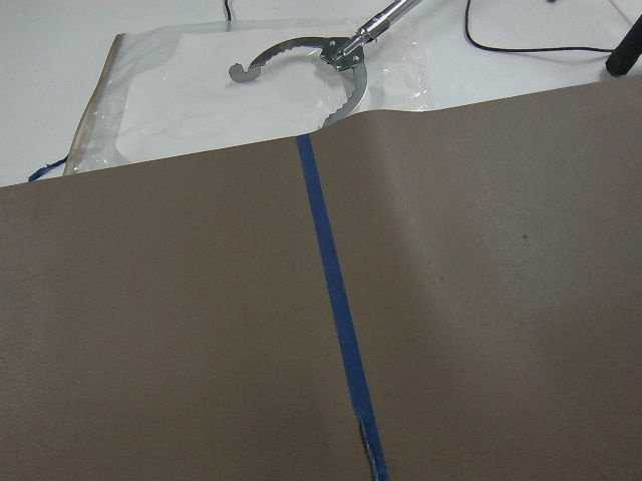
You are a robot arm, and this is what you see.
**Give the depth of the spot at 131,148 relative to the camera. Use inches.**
about 18.8 inches

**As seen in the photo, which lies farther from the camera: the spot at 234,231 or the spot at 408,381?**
the spot at 234,231

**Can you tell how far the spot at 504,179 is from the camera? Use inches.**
about 12.3 inches

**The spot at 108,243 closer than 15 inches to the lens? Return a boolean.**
true

